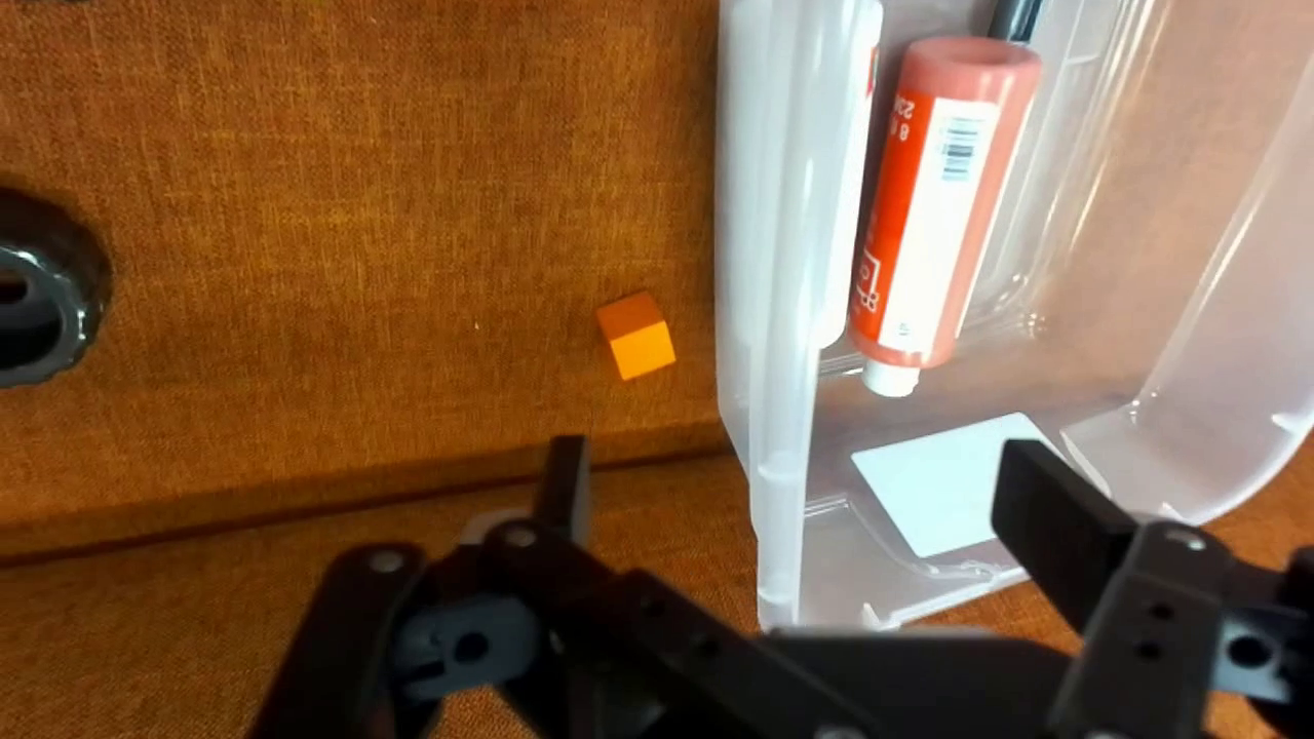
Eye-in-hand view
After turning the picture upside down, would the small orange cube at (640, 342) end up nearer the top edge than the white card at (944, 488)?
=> no
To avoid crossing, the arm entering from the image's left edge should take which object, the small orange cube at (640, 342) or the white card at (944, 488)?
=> the small orange cube
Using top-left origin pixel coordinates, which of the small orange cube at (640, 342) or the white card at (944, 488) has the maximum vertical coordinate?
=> the white card
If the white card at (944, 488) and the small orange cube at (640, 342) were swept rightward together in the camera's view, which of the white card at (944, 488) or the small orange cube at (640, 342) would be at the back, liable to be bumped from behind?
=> the small orange cube
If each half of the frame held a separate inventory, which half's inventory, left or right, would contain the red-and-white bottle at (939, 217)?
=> right
